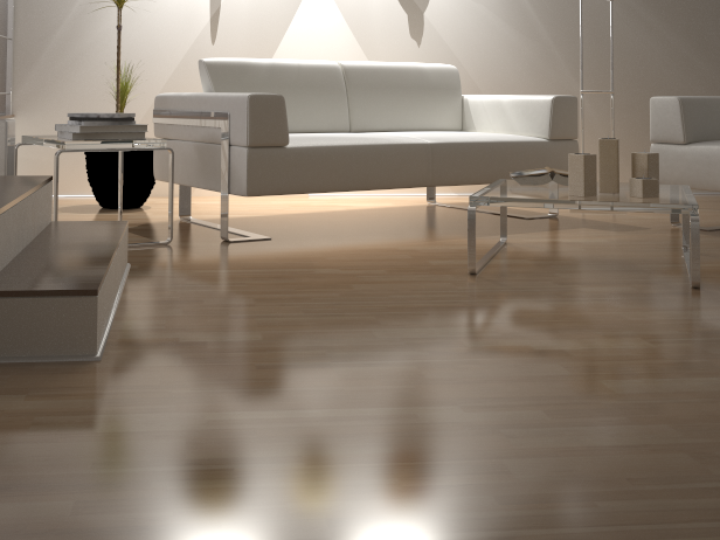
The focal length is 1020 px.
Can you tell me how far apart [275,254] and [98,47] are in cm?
238

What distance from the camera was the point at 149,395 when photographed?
6.72 ft

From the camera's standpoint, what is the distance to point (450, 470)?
170 centimetres

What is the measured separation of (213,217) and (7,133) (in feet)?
4.63

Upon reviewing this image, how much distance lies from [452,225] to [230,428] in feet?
9.52

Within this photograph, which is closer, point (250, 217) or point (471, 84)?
point (250, 217)

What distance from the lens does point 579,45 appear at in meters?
5.96

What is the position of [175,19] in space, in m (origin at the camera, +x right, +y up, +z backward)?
(-1.03, 1.38, -5.55)

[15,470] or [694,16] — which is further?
[694,16]

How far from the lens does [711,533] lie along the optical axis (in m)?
1.50

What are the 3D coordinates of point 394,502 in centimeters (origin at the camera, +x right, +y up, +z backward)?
(5, -32, -158)

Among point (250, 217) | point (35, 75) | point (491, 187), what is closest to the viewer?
point (491, 187)

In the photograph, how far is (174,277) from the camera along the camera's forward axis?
129 inches

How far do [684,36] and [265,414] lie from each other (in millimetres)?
4895

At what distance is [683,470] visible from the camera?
68.2 inches

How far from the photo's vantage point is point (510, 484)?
165cm

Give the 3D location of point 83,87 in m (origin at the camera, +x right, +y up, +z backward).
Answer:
(-1.53, 0.99, -5.53)

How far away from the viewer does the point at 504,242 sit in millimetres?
4078

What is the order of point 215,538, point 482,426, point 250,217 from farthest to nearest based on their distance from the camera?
1. point 250,217
2. point 482,426
3. point 215,538

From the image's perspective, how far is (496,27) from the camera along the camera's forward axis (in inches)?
231

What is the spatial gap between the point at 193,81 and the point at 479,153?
6.27ft

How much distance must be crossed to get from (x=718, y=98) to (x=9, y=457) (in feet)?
12.3

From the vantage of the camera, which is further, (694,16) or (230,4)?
(694,16)
